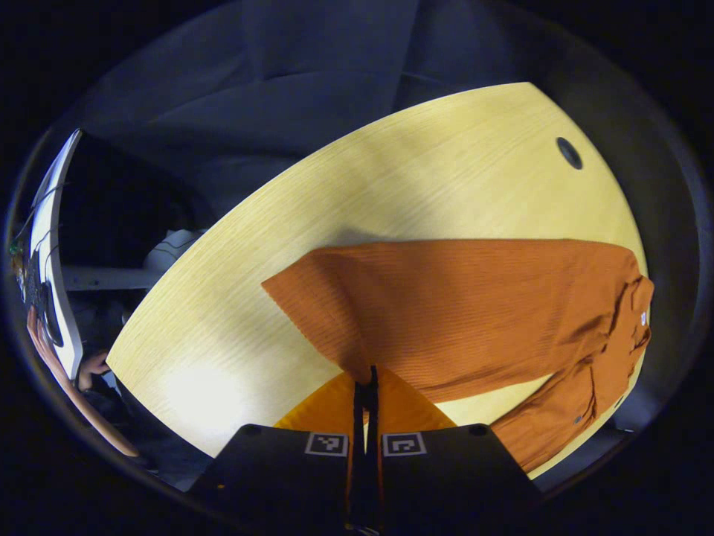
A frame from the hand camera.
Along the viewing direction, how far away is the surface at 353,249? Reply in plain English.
The z-distance from the camera to the surface at 353,249 is 15.3 centimetres.
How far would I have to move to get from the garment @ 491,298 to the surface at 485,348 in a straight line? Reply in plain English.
In the real scene, the garment @ 491,298 and the surface at 485,348 are separated by 4.6 centimetres, point to point.
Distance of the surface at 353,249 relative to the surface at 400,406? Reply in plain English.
Going straight from the surface at 400,406 to the surface at 353,249 covers 10.8 centimetres.
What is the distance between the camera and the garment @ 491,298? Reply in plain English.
Along the camera's viewing axis, the garment @ 491,298 is 16.4 centimetres out.
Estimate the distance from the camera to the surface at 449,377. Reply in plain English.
Judging by eye, the surface at 449,377 is 15.7 centimetres from the camera.
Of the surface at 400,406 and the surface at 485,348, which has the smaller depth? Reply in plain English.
Between the surface at 400,406 and the surface at 485,348, the one closer to the camera is the surface at 400,406.
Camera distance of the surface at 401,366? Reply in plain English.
The scene depth at the surface at 401,366 is 15.1 centimetres.
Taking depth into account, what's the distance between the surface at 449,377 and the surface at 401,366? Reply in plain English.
Measured point to point, the surface at 449,377 and the surface at 401,366 are 4.5 centimetres apart.
